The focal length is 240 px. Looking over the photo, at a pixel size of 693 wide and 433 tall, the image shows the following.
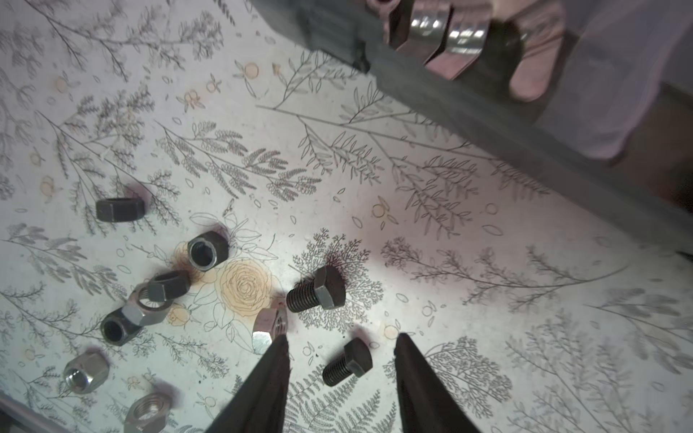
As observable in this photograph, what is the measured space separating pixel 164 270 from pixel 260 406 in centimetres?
14.8

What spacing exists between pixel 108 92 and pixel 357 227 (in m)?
0.181

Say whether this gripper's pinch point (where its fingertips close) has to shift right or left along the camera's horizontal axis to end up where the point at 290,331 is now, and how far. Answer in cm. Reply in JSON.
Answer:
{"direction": "left", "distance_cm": 3.4}

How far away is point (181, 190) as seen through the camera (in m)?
0.160

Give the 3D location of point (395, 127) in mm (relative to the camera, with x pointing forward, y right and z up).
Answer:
(137, 30, 44)

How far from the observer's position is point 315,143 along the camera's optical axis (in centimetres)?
14.4

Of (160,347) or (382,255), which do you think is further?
(160,347)

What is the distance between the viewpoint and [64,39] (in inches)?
6.21

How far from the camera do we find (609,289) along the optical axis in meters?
0.133

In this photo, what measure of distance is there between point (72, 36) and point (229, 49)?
0.360ft

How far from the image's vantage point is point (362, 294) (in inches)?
5.99

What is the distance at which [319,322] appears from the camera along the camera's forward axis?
0.521 feet

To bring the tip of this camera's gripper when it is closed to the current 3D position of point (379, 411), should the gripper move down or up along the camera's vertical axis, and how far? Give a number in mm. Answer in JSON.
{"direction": "down", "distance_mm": 74}

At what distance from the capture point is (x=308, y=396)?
0.167 meters

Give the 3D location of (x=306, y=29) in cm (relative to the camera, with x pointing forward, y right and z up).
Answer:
(10.0, -1.5, 7.0)

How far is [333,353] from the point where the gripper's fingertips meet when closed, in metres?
0.076

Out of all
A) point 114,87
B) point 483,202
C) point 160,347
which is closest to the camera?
point 483,202

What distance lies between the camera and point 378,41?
0.087m

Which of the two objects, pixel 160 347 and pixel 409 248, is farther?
pixel 160 347

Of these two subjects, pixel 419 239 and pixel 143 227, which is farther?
pixel 143 227

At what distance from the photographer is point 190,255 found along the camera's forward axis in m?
0.152

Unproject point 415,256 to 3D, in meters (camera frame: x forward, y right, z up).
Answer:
(0.145, 0.043, -0.026)

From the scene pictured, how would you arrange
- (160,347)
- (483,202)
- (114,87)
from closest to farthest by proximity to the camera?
(483,202) → (114,87) → (160,347)

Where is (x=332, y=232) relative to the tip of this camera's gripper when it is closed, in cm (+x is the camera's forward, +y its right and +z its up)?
(5.6, -0.5, 3.8)

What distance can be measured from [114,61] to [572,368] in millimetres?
330

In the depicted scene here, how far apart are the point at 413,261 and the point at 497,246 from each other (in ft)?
0.156

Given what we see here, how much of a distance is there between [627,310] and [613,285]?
0.016 m
